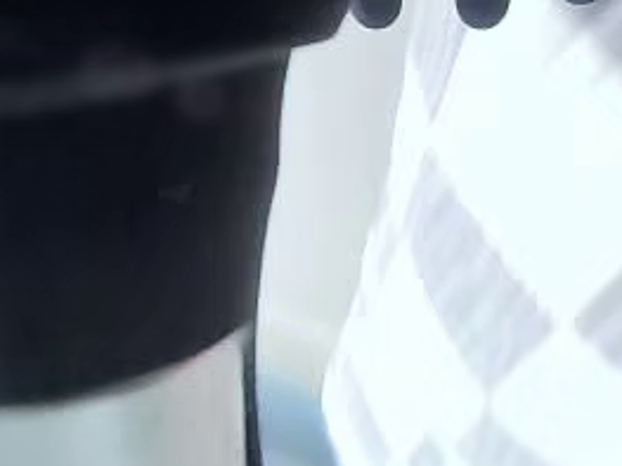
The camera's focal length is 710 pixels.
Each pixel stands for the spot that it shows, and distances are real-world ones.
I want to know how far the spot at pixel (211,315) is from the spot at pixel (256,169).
0.014 meters
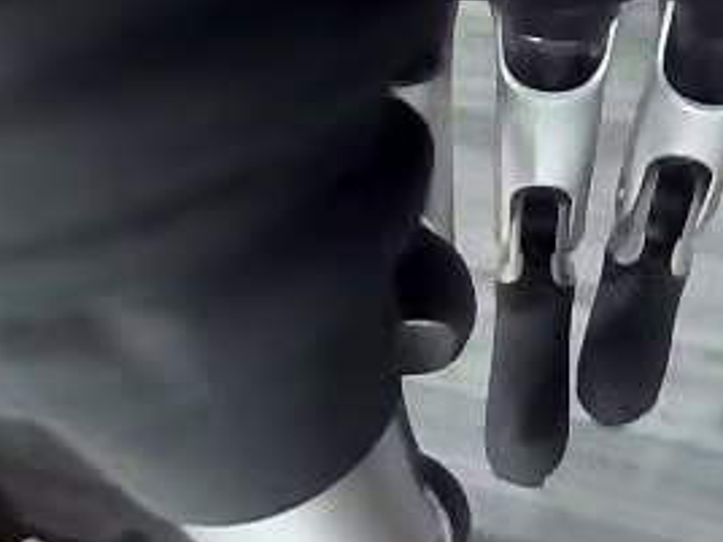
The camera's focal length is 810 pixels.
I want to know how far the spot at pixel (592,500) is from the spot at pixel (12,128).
0.621 meters
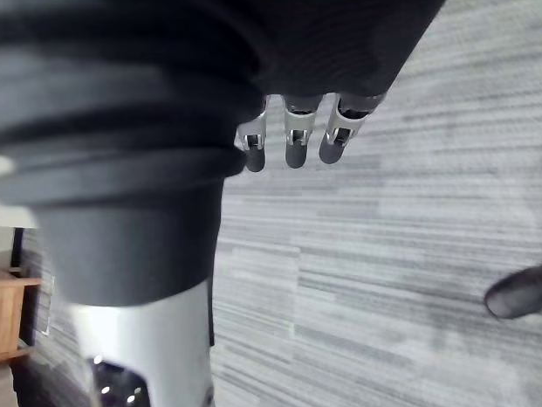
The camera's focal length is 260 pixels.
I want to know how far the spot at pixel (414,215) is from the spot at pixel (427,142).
0.163 meters
